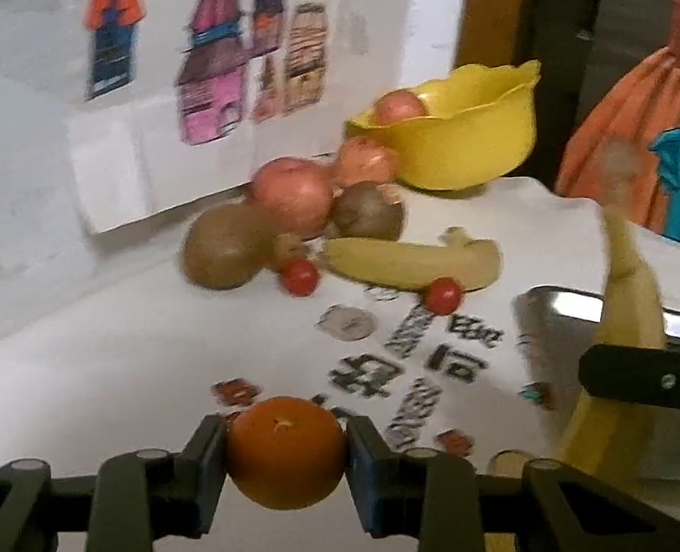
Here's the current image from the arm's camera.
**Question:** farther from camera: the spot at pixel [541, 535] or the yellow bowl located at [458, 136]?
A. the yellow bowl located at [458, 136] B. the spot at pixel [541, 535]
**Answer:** A.

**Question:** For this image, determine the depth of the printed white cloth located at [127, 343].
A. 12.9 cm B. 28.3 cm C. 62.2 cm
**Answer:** B.

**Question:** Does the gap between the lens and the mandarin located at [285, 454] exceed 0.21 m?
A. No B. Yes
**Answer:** A.

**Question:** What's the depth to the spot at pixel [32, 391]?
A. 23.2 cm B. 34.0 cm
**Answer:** A.

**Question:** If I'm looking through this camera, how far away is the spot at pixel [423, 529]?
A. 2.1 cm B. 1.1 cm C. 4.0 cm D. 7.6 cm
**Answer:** D.

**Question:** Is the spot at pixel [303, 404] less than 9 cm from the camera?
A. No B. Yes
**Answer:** A.

